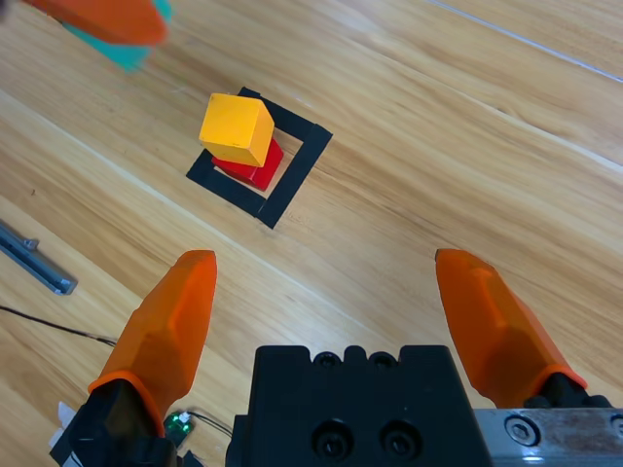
Measuring in pixels up from the bottom edge of the photo, is the red cube at (258, 177) at a lesser height than the grey metal bar at (20, 248)?
no
Which direction should a lid resting on the yellow cube at (238, 125) be shifted in the image to cover the grey metal bar at (20, 248) instead, left or right?
left
If this photo were rotated a full 360 degrees, would the yellow cube at (238, 125) end up to the right or left of the grey metal bar at (20, 248)?
right
